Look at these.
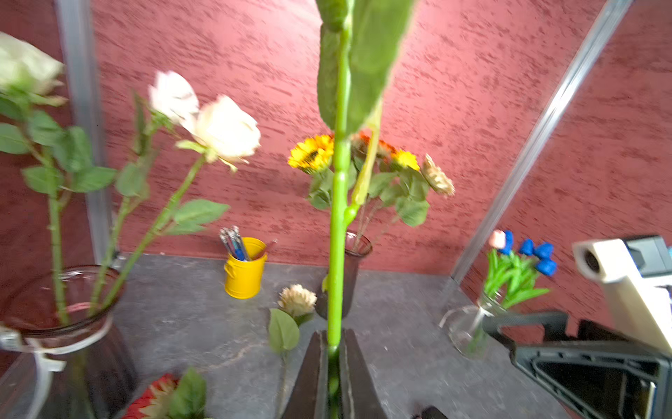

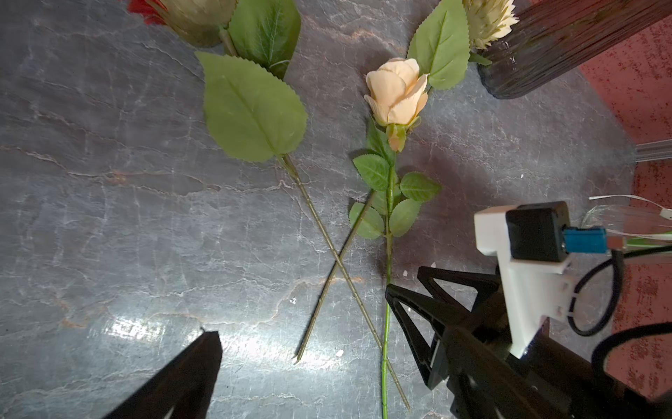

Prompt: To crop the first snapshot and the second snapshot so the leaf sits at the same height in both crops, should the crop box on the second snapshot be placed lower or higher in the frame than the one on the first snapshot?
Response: higher

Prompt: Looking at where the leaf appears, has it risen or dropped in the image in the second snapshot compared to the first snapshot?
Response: risen

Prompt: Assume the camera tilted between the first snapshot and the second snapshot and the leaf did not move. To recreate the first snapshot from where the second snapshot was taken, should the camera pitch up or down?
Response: up

